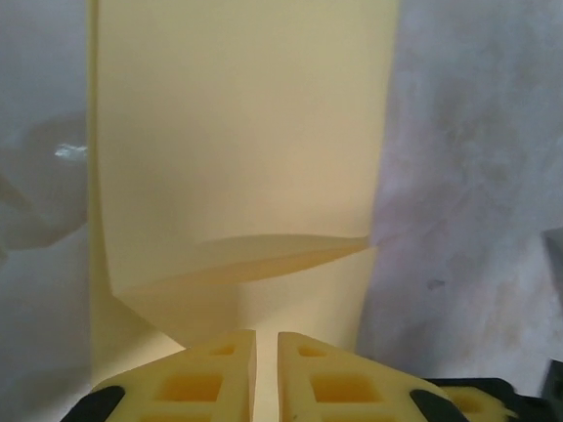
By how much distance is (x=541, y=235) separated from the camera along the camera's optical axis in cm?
26.0

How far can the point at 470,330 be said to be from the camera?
21.6cm

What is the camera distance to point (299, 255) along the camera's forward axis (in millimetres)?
127

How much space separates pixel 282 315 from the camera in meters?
0.129

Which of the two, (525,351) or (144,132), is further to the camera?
(525,351)

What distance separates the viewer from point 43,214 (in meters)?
0.079

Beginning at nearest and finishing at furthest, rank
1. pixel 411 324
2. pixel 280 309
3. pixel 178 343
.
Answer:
pixel 178 343, pixel 280 309, pixel 411 324

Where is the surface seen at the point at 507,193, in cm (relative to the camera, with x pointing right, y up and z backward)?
(12.5, 0.9, -21.7)

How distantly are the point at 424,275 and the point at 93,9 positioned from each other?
16.0 centimetres

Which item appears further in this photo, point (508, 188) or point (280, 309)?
point (508, 188)

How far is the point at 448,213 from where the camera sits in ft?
0.591

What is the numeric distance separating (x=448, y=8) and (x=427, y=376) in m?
0.168

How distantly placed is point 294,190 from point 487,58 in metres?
0.126

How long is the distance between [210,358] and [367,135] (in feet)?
0.310

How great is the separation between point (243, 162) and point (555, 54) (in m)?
0.219

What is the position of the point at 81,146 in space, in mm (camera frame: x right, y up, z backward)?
(-43, 14, -81)

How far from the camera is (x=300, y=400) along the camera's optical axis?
0.199 feet

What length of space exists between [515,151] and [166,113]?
0.199 meters

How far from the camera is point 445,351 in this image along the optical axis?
20.2cm

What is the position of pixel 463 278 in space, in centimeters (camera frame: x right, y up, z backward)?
(9.4, -3.5, -20.1)

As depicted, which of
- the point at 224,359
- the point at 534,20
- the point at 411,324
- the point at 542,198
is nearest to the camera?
the point at 224,359

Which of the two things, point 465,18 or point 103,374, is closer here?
point 103,374

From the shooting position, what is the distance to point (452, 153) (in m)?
0.173
